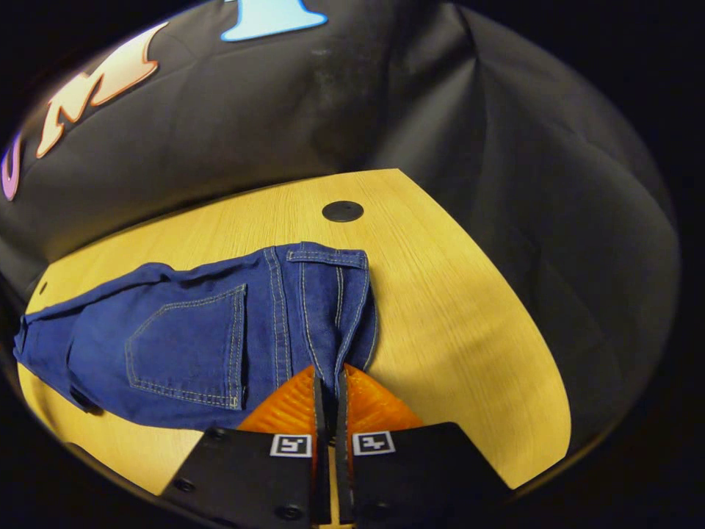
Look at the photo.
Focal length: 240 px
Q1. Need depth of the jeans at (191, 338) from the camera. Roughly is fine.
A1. 16 centimeters.

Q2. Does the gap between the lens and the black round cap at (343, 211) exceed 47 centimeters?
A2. No.

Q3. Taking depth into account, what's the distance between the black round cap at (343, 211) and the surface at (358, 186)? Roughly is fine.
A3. 9 centimeters.

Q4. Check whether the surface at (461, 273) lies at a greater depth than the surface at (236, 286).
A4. Yes.

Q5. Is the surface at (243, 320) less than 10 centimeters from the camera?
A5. No.

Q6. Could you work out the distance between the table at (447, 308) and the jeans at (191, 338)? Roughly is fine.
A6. 23 centimeters.

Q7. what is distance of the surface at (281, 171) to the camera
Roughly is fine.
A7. 37 centimeters.

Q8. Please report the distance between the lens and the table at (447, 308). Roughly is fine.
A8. 21 centimeters.

